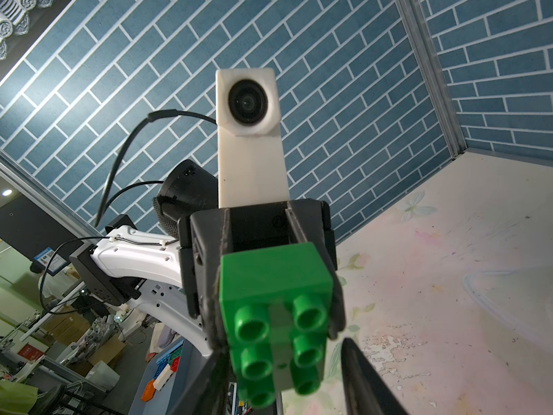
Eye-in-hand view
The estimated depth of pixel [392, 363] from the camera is 39.7 cm.
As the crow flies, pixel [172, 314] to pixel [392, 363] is 39.3 cm.
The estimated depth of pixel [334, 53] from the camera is 60.5 cm.
